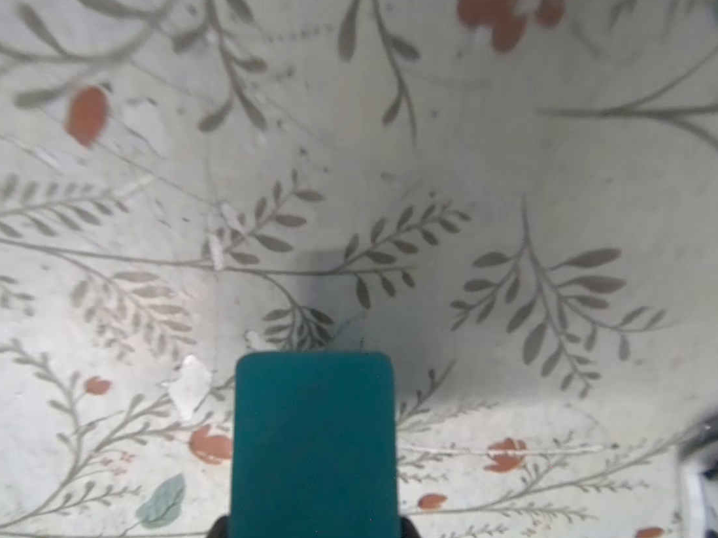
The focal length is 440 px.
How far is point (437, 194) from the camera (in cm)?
9.2
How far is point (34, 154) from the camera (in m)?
0.087
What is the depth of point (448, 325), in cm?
10.5
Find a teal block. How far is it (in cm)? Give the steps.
Position in the image: (314, 511)
Edge pixels: (232, 485), (395, 485)
Size in the image = 395 - 232 = 163 px
Actual size ≈ 2.9 cm
Depth = focal length · actual size / size in the image = 440 · 2.9 / 163 = 7.8 cm
